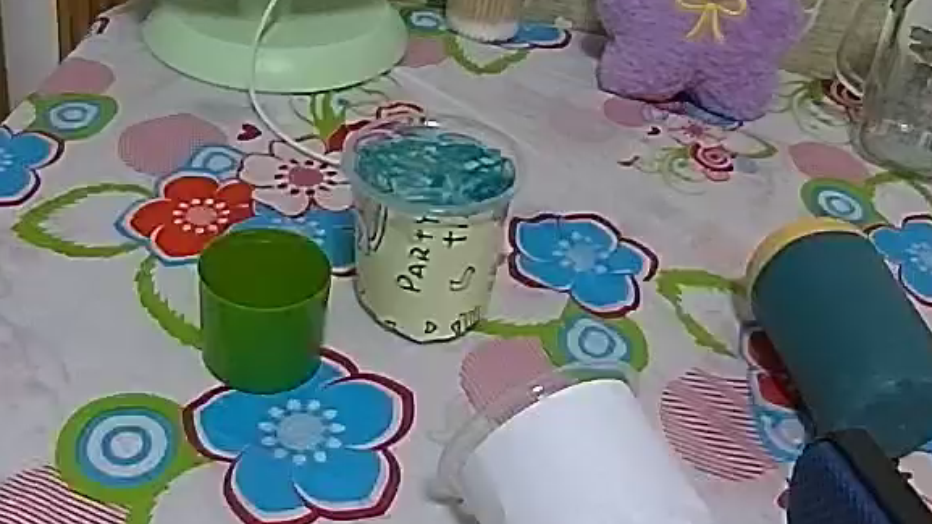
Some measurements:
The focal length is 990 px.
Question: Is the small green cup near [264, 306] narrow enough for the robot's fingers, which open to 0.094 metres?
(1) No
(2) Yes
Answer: 2

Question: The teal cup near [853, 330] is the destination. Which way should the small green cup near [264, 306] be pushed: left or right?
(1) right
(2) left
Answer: 1

